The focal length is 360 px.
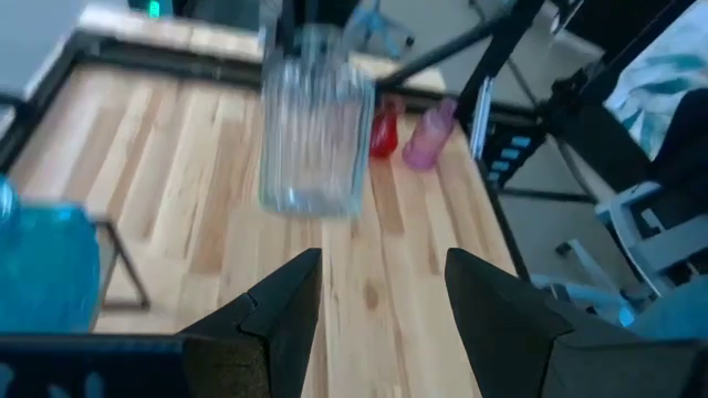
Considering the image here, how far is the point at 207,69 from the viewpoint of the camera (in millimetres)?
661

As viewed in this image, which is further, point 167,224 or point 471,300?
point 167,224

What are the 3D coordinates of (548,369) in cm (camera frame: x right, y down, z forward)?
(3.3, 2.9, 6.0)

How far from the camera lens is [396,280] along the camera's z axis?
1.683 ft

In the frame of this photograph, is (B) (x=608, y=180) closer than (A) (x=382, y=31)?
Yes

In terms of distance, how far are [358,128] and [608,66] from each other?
2.397 ft

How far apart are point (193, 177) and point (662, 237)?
4.329 ft

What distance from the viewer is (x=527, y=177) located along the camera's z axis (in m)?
2.075

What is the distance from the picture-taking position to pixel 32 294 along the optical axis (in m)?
0.185

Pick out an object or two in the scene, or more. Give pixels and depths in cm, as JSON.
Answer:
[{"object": "vase", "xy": [313, 139], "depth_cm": 18.1}]

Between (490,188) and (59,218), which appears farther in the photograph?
(490,188)

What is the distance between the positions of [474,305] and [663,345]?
48 millimetres

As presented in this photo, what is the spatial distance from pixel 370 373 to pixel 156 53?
0.653 m

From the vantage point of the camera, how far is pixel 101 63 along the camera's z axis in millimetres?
612

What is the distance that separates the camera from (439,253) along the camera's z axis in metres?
0.559

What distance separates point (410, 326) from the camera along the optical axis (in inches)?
18.73

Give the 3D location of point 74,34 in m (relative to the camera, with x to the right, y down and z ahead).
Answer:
(-0.487, -0.290, 0.613)

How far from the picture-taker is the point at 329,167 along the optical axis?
18.4 centimetres
